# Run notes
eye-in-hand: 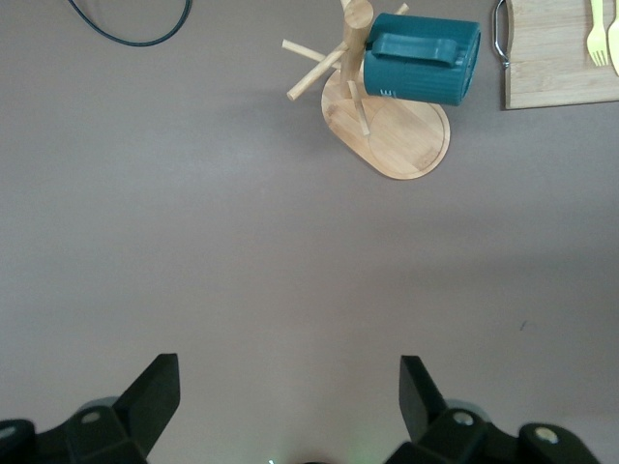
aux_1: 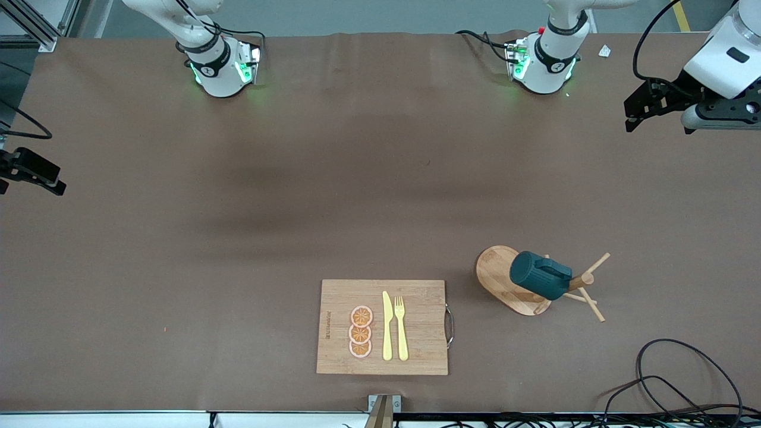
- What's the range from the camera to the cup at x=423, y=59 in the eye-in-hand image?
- The cup at x=423, y=59 in the eye-in-hand image sits 0.340 m from the camera.
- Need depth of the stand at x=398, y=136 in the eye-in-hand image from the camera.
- The camera's distance to the stand at x=398, y=136 in the eye-in-hand image comes out to 0.591 m.
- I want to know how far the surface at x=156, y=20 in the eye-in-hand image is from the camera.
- The camera sees the surface at x=156, y=20 in the eye-in-hand image at a depth of 0.593 m.
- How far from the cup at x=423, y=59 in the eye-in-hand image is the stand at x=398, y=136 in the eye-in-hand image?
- The actual distance between the stand at x=398, y=136 in the eye-in-hand image and the cup at x=423, y=59 in the eye-in-hand image is close to 0.254 m.
